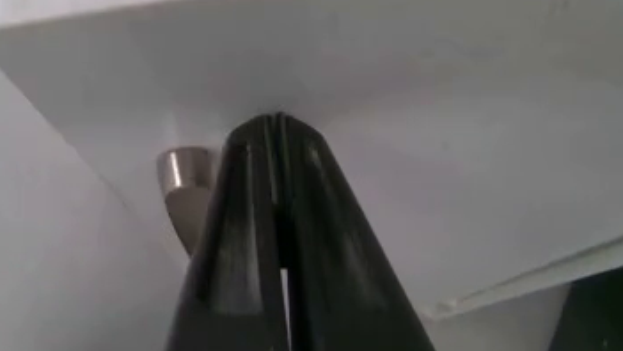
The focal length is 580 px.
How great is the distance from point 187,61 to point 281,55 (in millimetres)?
22

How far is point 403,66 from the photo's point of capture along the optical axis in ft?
0.479

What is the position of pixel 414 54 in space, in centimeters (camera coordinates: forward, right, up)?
(14.2, 2.4, 2.9)

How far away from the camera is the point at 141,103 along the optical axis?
145 mm

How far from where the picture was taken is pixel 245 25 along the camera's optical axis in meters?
0.123

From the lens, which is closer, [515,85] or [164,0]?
[164,0]

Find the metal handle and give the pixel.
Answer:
(183, 195)

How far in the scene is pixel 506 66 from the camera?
0.152 meters

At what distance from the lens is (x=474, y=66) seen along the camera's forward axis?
0.150m

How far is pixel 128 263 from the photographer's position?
2.754 ft

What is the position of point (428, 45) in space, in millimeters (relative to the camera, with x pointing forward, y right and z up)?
(139, 26, 31)

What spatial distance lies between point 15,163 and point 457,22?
897 millimetres

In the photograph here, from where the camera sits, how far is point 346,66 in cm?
14.2

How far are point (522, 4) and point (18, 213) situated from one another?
0.887m

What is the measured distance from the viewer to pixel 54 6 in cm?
11.1

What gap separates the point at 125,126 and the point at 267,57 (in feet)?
0.155
